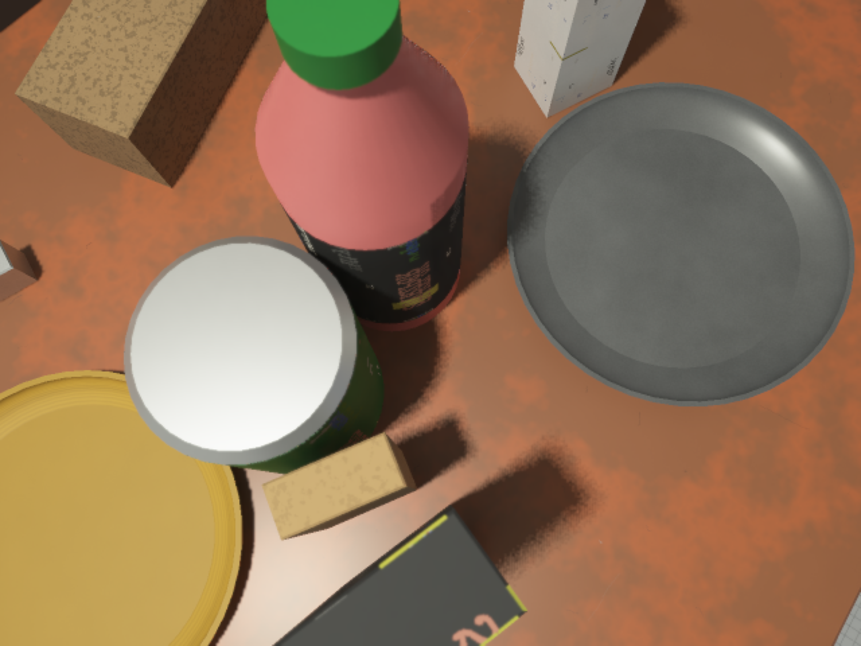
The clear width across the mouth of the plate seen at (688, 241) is 6.1 in.
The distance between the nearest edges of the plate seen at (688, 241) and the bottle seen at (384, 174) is 0.9 in.
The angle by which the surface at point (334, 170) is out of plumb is 27°.
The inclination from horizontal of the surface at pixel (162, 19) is 0°.
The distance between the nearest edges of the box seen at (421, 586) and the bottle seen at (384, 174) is 3.2 in.
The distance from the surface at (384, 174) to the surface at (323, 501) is 4.1 in.
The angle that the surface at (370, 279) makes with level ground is 90°.
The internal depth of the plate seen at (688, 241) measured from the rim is 0.4 in.
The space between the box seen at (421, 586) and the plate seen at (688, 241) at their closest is 3.2 in.
